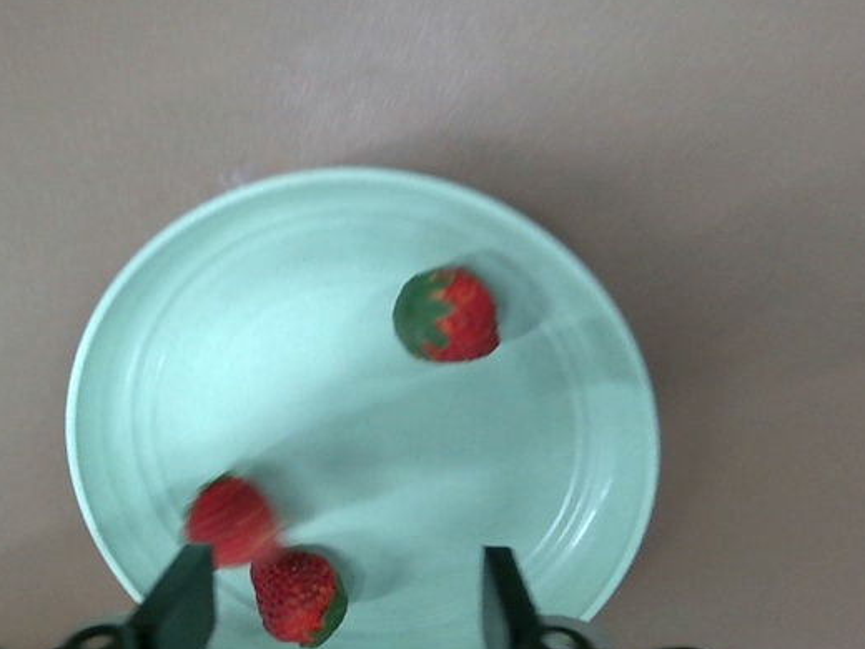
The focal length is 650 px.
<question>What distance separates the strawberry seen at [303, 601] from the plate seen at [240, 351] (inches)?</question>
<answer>3.6</answer>
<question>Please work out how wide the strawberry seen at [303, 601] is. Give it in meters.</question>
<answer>0.030</answer>
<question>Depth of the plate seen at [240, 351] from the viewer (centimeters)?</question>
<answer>22.9</answer>
